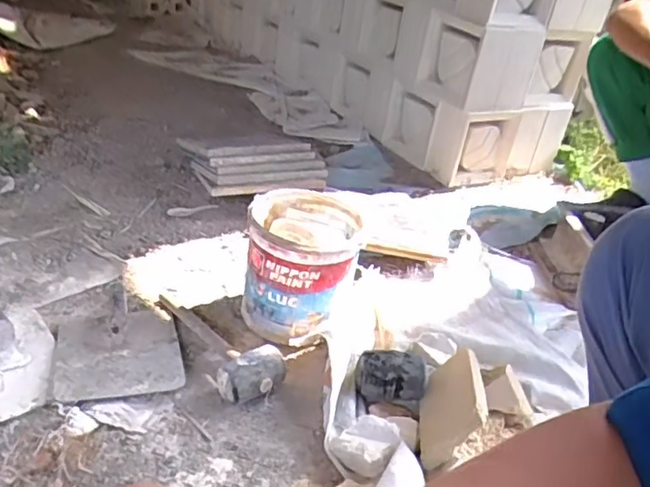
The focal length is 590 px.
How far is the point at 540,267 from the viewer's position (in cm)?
127.7

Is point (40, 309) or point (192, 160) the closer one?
point (40, 309)

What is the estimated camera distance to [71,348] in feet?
2.809

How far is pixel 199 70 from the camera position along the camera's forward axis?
2.024m

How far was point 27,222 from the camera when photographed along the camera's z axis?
1173mm

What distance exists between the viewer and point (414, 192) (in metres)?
1.495

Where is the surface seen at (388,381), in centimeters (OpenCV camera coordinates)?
(9.1, 19.5, 83.4)

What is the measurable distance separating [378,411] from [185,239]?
53.0 cm

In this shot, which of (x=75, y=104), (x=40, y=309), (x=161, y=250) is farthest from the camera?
(x=75, y=104)

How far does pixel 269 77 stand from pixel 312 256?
1.309 m

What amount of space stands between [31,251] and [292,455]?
63.4cm

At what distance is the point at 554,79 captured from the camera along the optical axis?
6.148ft

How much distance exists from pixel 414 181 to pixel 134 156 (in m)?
0.689

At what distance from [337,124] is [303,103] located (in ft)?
0.447

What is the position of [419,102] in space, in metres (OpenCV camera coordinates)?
(0.239, -0.356, 1.483)

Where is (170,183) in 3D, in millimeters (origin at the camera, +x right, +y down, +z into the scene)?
(-341, -133, 1319)

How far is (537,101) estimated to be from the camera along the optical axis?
164.9 centimetres

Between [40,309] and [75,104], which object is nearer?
[40,309]

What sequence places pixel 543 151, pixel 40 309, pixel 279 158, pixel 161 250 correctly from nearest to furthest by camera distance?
pixel 40 309
pixel 161 250
pixel 279 158
pixel 543 151

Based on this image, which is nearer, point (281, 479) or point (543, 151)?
point (281, 479)

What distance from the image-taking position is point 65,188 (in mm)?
1274

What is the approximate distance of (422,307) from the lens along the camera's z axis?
1131 mm

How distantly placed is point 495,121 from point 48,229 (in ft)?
3.635
